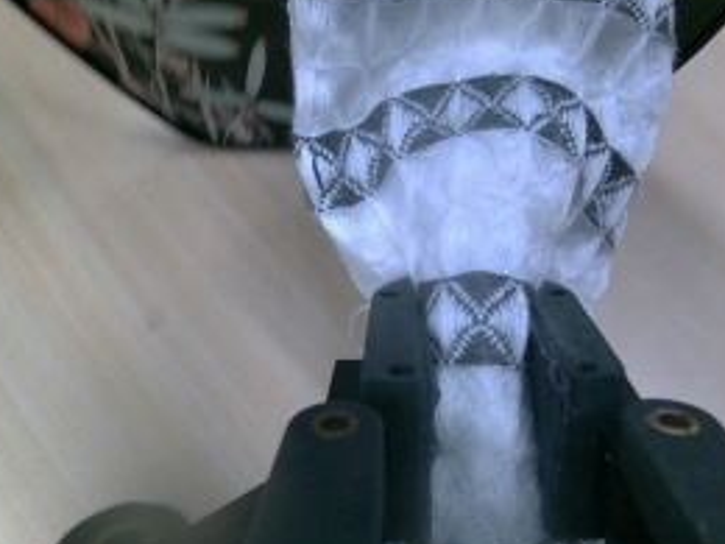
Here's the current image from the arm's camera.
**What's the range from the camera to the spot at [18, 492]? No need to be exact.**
Approx. 168 mm

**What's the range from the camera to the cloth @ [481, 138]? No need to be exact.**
Approx. 98 mm

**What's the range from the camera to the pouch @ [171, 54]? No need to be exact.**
Approx. 162 mm

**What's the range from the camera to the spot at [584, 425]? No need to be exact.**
Approx. 74 mm

